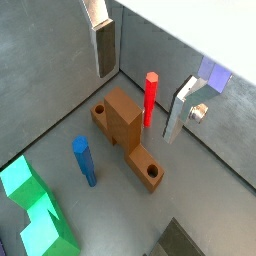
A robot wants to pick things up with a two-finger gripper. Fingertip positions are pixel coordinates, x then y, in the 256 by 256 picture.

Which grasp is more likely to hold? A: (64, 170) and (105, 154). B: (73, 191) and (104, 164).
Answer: A

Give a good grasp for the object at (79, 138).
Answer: [[70, 166], [97, 150]]

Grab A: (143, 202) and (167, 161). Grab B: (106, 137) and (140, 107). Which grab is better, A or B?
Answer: B

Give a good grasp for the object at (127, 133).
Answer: [[102, 133], [149, 115]]

